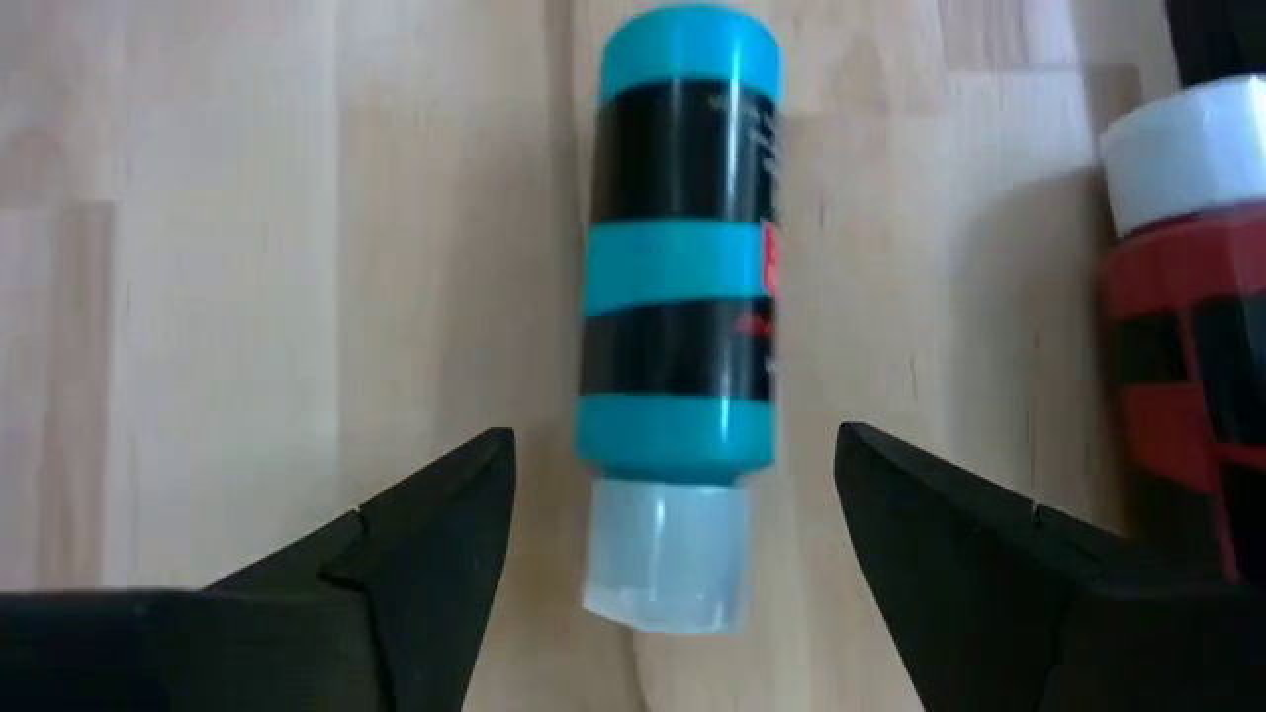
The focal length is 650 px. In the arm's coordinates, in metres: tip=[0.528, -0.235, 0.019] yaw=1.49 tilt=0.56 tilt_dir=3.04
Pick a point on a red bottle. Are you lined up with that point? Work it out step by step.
Red bottle: at (1185, 297)
Where the gripper would land: (690, 465)
Error right in the image ≈ 0.087 m
Error up in the image ≈ 0.029 m
Image right, in the arm's axes = (cos(yaw), sin(yaw)) = (cos(1.49), sin(1.49)) = (0.081, 0.997)
Image up, in the arm's axes = (-sin(yaw), cos(yaw)) = (-0.997, 0.081)
Move = error right × image right + error up × image up = 0.087 × (0.081, 0.997) + 0.029 × (-0.997, 0.081) = (-0.022, 0.089) m
Goal = tip + move = (0.528, -0.235) + (-0.022, 0.089) = (0.506, -0.146) m
Length of the move = √((-0.022)² + 0.089²) = 0.092 m
Lined up (within 0.02 m)? 0.092 ≥ 0.02, so no
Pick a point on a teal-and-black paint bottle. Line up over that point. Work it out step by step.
Teal-and-black paint bottle: at (679, 297)
Where the gripper would land: (690, 465)
Error right in the image ≈ -0.003 m
Error up in the image ≈ 0.024 m
Image right, in the arm's axes = (cos(yaw), sin(yaw)) = (cos(1.49), sin(1.49)) = (0.081, 0.997)
Image up, in the arm's axes = (-sin(yaw), cos(yaw)) = (-0.997, 0.081)
Move = error right × image right + error up × image up = -0.003 × (0.081, 0.997) + 0.024 × (-0.997, 0.081) = (-0.024, -0.001) m
Goal = tip + move = (0.528, -0.235) + (-0.024, -0.001) = (0.504, -0.236) m
Length of the move = √((-0.024)² + (-0.001)²) = 0.024 m
Lined up before the move (within 0.02 m)? 0.024 ≥ 0.02, so no
